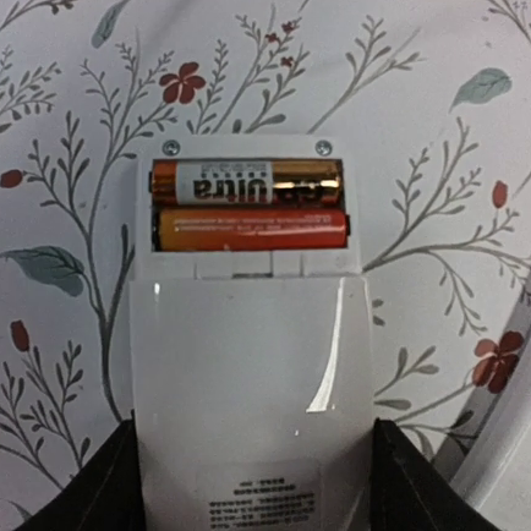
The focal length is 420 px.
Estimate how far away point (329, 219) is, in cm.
9.4
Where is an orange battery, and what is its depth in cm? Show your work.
Location: (185, 230)
Edge pixels: (157, 230), (348, 230)
Size in pixels = 348 − 157 = 191 px
Physical size ≈ 4.3 cm
Distance from the camera = focal length × physical size ÷ size in pixels = 420 × 4.3 ÷ 191 = 9.5 cm
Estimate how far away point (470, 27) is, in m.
0.117
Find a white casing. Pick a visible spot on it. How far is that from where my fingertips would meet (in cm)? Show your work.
Where the fingertips would meet: at (259, 442), depth ≈ 9.4 cm
White casing: at (251, 340), depth ≈ 8.6 cm
Ahead = object depth − fingertip depth = 8.6 − 9.4 = -0.8 cm
Right of the fingertips ≈ -0.2 cm
Down from the fingertips ≈ -2.9 cm
Distance = √(ahead² + right² + down²) = √((-0.8)² + (-0.2)² + (-2.9)²) = 3.0 cm
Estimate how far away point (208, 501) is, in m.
0.080
